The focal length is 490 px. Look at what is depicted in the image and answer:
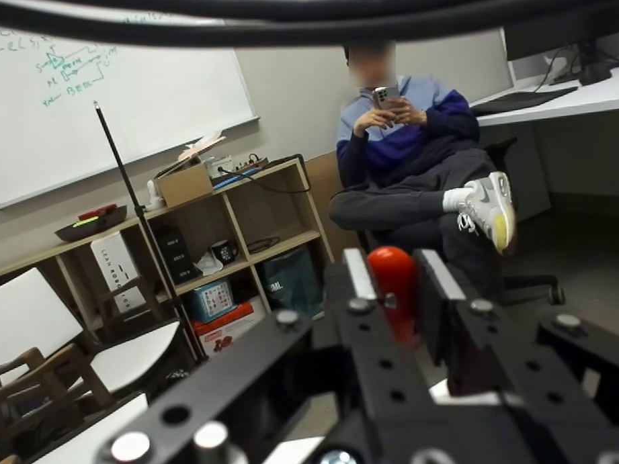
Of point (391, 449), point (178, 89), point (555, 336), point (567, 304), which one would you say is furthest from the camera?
point (178, 89)

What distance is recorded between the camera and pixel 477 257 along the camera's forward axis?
143.6 centimetres

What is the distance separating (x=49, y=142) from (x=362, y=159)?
1.279m

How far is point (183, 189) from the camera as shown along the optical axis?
1869mm

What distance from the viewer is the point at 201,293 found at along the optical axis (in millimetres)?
2017

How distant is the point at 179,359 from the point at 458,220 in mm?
1101

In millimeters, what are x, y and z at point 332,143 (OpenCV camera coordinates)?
(107, -421, 2335)

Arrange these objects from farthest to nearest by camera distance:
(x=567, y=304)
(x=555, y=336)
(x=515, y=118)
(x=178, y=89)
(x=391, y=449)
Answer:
(x=178, y=89)
(x=567, y=304)
(x=515, y=118)
(x=555, y=336)
(x=391, y=449)

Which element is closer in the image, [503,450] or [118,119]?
[503,450]

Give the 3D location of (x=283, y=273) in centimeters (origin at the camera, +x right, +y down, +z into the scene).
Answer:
(-11.3, 17.8, 210.7)

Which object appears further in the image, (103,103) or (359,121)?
(103,103)

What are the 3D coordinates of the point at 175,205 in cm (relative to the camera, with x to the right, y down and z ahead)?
(-51.3, -10.3, 186.7)

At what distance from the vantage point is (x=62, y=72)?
6.479 ft

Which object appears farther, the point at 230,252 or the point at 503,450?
the point at 230,252

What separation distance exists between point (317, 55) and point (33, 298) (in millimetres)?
1557

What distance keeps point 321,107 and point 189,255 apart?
918 mm

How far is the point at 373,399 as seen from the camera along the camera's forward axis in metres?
0.089

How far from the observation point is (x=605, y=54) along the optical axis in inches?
82.11

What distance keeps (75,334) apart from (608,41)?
7.913 feet

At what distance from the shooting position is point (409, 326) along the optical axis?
15.6 centimetres

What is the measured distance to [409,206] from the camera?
148.9 centimetres

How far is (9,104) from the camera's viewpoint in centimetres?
193.9

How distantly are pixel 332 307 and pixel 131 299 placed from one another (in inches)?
71.99
